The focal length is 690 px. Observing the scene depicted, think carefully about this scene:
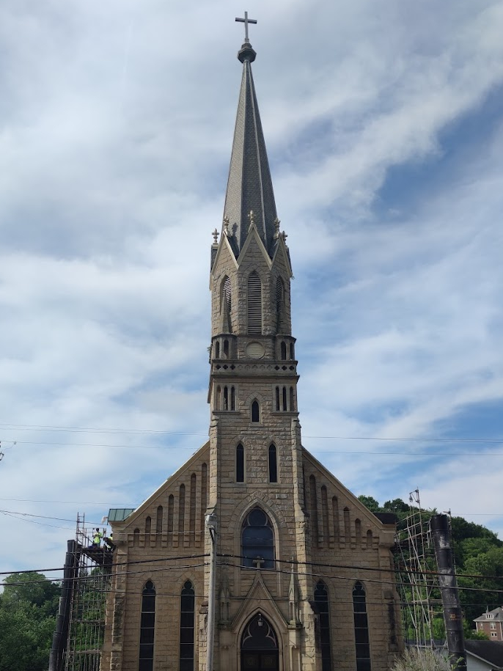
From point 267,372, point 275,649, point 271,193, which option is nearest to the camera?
point 275,649

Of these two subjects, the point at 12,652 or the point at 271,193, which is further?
the point at 12,652

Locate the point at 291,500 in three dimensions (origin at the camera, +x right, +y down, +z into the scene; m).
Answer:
(1.89, 7.83, 32.27)

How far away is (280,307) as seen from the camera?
37675 mm

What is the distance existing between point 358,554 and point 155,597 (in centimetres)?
1003

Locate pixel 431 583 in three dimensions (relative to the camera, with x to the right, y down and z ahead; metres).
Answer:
(10.25, 14.12, 38.70)

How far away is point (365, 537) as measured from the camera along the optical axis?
33.5 m

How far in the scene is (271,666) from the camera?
95.5 ft

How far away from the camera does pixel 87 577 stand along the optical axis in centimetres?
2918

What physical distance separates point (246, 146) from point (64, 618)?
30.7 meters

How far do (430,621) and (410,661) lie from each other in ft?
68.3

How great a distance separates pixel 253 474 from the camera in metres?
32.7

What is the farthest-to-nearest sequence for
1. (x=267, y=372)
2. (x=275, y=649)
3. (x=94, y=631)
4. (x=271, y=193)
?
(x=94, y=631) > (x=271, y=193) > (x=267, y=372) > (x=275, y=649)

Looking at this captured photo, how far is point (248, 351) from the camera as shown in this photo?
35792 mm

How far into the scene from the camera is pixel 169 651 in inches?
1192

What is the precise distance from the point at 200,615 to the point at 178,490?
6.26 m

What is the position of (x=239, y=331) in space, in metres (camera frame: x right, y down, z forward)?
(-0.64, -0.19, 36.23)

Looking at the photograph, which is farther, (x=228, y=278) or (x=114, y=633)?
(x=228, y=278)

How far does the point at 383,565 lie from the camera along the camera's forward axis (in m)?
32.8

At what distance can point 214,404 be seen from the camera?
112 feet

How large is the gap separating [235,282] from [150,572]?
1578cm

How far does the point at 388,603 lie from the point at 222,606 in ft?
27.6

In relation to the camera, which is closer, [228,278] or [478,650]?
[228,278]
